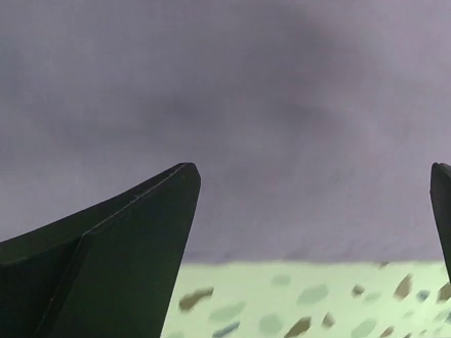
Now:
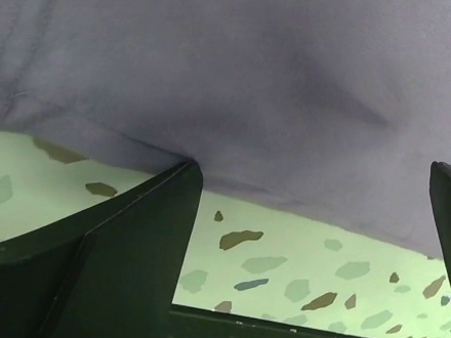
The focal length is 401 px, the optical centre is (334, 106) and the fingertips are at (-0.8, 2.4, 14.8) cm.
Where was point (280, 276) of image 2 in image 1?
[248, 316]
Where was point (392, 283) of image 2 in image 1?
[359, 294]
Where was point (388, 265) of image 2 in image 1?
[344, 281]
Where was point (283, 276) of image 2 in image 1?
[251, 316]
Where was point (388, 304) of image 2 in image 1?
[367, 313]
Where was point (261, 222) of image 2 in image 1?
[207, 280]
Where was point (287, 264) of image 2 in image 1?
[249, 306]
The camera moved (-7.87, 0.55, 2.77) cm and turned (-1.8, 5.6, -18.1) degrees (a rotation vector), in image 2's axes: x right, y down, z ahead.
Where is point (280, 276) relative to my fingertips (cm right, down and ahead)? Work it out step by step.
Match in image 1: (248, 316)
Lens distortion: small
Without the rotation = (248, 316) rotated by (1.8, -5.6, 18.1) degrees = (147, 263)
Parallax in x = 147 - 280 = -133 px
Pixels from centre = 147 - 334 = -187 px
Depth = (focal length × move right - pixels from centre × move ahead) / parallax = (401 × (-7.87) - (-187) × 2.77) / (-133) = (-3155.87 - (-517.99)) / (-133) = -2637.88 / (-133) = 19.8 cm
Right of the camera = (x - centre x) × depth / focal length = (280 - 334) × 19.8 / 401 = -2.7 cm
Down from the camera = (y - centre y) × depth / focal length = (276 - 106) × 19.8 / 401 = 8.4 cm
From the fingertips = (right, down, depth) - fingertips = (-2.7, 8.4, 19.8) - (-0.8, 2.4, 14.8) = (-1.9, 6.0, 5.0) cm
Between the fingers? no
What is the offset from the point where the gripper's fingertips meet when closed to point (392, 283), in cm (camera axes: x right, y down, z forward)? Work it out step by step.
Match in image 1: (359, 294)
Lens distortion: small
Without the rotation = (359, 294) rotated by (1.8, -5.6, 18.1) degrees = (263, 272)
Parallax in x = 263 - 392 = -129 px
Pixels from centre = 263 - 334 = -71 px
Depth = (focal length × move right - pixels from centre × move ahead) / parallax = (401 × (-7.87) - (-71) × 2.77) / (-129) = (-3155.87 - (-196.67)) / (-129) = -2959.2 / (-129) = 22.9 cm
Right of the camera = (x - centre x) × depth / focal length = (392 - 334) × 22.9 / 401 = 3.3 cm
Down from the camera = (y - centre y) × depth / focal length = (283 - 106) × 22.9 / 401 = 10.1 cm
From the fingertips = (right, down, depth) - fingertips = (3.3, 10.1, 22.9) - (-0.8, 2.4, 14.8) = (4.1, 7.7, 8.1) cm
Between the fingers? no
